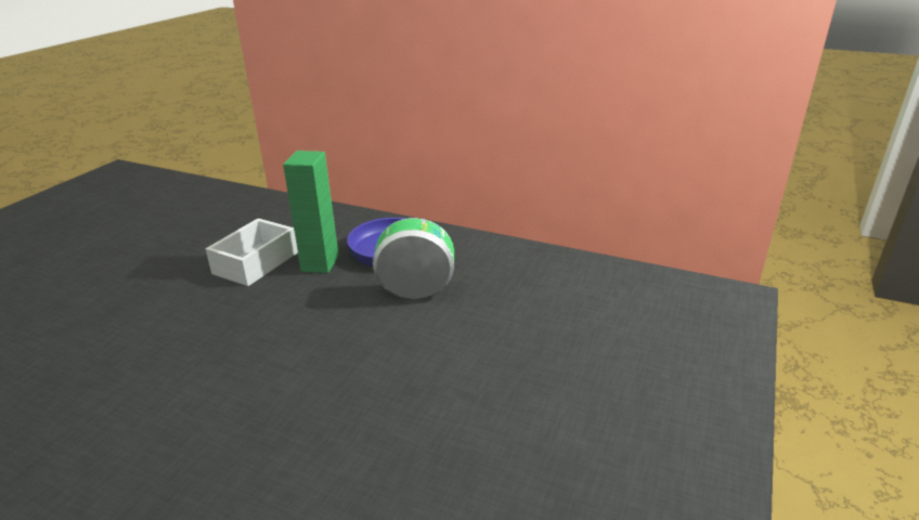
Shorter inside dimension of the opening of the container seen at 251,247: 0.049 m
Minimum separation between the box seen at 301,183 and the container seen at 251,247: 0.020 m
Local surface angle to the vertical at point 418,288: 0°
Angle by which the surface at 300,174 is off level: 90°
